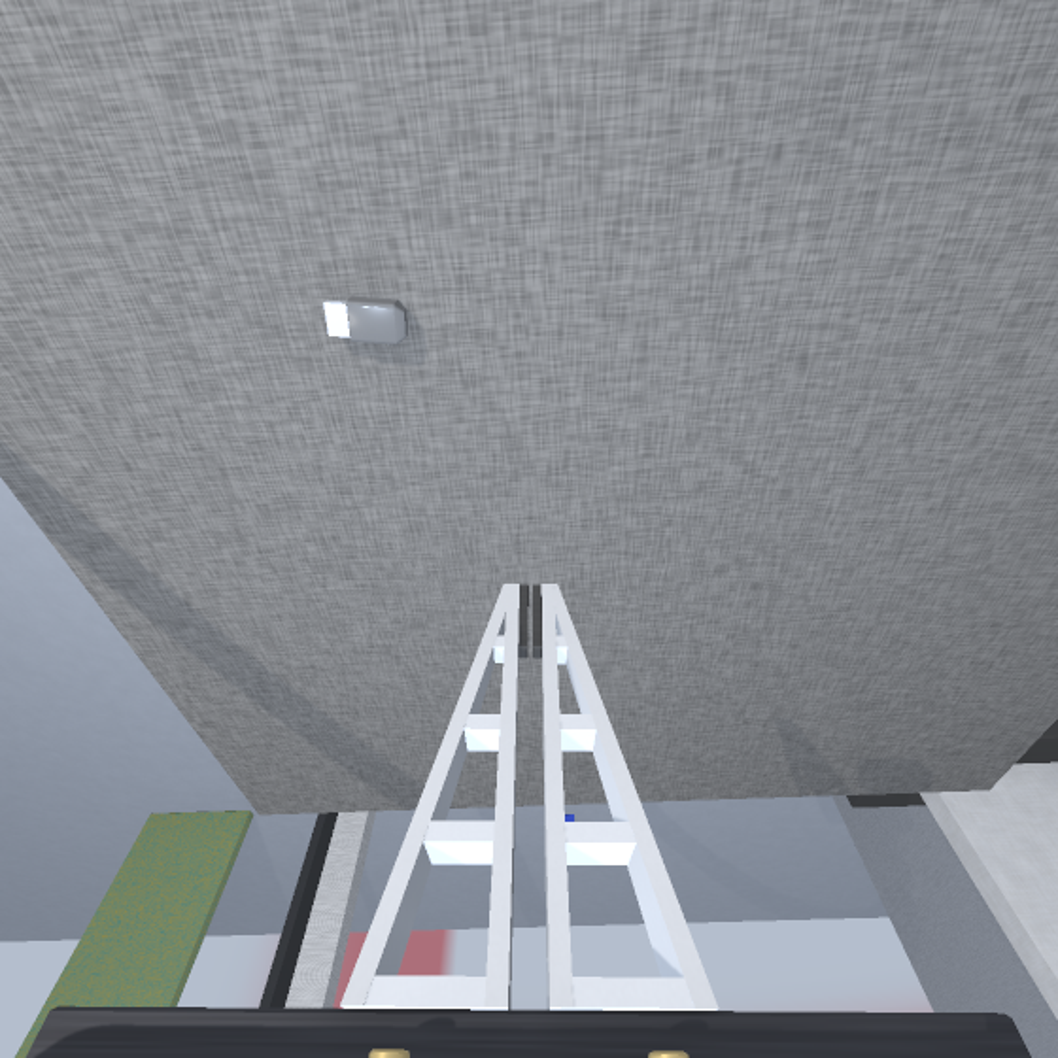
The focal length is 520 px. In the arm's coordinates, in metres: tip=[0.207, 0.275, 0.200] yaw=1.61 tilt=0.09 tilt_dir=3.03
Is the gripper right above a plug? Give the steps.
Plug: pixel (367, 320)
Where the gripper would land: (526, 313)
Error right in the image ~ -0.105 m
Error up in the image ~ 0.000 m
Image right, in the arm's axes = (cos(yaw), sin(yaw)) = (cos(1.61), sin(1.61)) = (-0.039, 0.999)
Image up, in the arm's axes = (-sin(yaw), cos(yaw)) = (-0.999, -0.039)
Move = error right * image right + error up * image up = -0.105 * (-0.039, 0.999) + 0.000 * (-0.999, -0.039) = (0.004, -0.105) m
New position = tip + move = (0.207, 0.275) + (0.004, -0.105) = (0.211, 0.170) m
Distance to move = sqrt(0.004**2 + (-0.105)**2) = 0.105 m
Lined up (within 0.02 m)? 0.105 >= 0.02, so no
